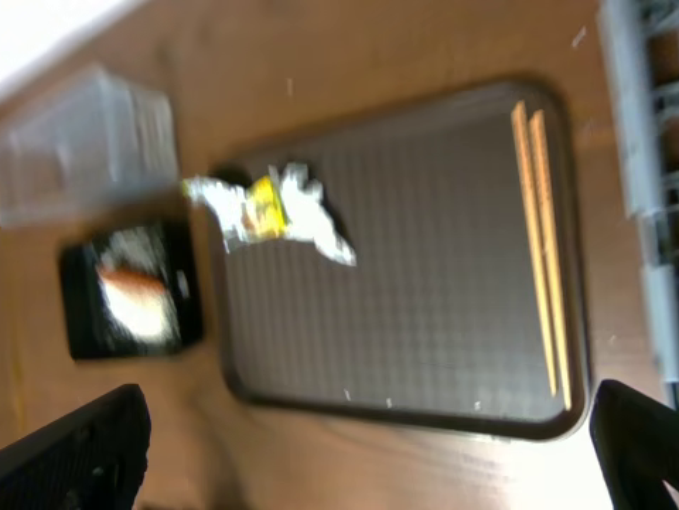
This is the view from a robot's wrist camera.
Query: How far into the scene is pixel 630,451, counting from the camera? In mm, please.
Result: Approximately 81 millimeters
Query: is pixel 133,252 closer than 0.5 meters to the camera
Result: No
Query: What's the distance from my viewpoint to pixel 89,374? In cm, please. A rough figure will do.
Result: Approximately 76 centimeters
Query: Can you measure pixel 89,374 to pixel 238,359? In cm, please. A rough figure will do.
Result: Approximately 35 centimeters
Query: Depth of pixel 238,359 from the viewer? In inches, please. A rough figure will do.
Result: Approximately 22 inches
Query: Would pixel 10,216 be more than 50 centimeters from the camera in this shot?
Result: Yes
